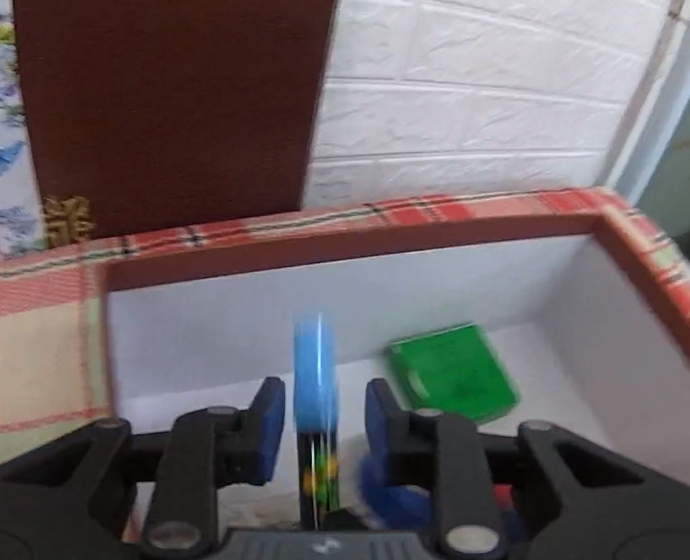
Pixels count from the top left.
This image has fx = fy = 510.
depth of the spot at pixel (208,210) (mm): 370
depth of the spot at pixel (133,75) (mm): 274
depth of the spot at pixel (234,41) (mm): 291
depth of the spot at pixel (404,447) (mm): 99
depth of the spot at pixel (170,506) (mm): 65
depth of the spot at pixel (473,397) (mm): 276
